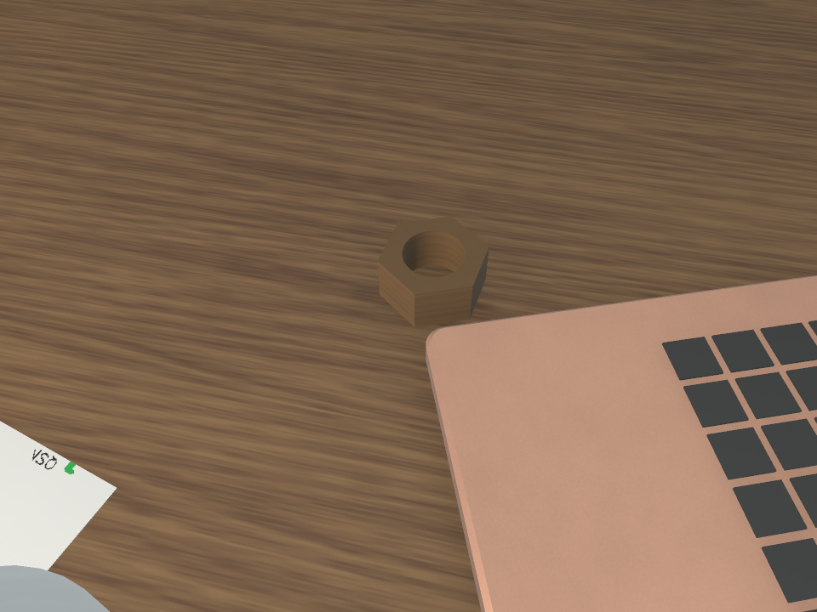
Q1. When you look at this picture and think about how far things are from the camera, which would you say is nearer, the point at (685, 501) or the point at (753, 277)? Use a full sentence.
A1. Comparing how far the point at (685, 501) and the point at (753, 277) are from the camera, the nearer is the point at (685, 501).

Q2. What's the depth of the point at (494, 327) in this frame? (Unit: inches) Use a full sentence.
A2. From the lens, the point at (494, 327) is about 10.4 inches away.

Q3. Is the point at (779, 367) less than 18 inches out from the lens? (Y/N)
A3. Y

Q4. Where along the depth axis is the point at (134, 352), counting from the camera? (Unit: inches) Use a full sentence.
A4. The distance between the lens and the point at (134, 352) is 10.7 inches.

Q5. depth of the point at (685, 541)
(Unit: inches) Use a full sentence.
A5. The point at (685, 541) sits 8.3 inches from the camera.

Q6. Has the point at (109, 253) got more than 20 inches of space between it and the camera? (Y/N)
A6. N

